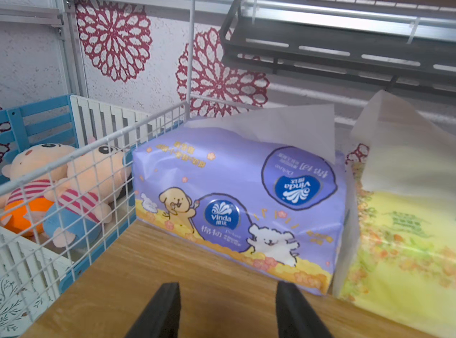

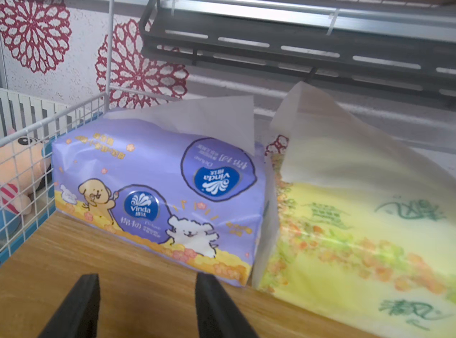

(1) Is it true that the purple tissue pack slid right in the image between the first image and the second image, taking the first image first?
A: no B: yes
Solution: A
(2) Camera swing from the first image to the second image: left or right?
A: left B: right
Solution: B
